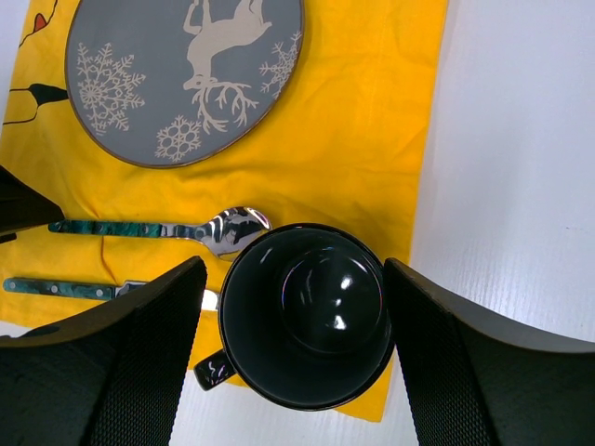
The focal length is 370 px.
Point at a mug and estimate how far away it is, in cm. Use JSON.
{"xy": [304, 324], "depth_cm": 25.1}
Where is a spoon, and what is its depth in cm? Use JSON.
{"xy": [232, 229], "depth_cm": 26.7}
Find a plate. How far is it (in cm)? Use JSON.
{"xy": [172, 79], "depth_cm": 30.1}
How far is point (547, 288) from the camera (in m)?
0.226
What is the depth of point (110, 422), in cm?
7.7
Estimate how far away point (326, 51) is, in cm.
27.1
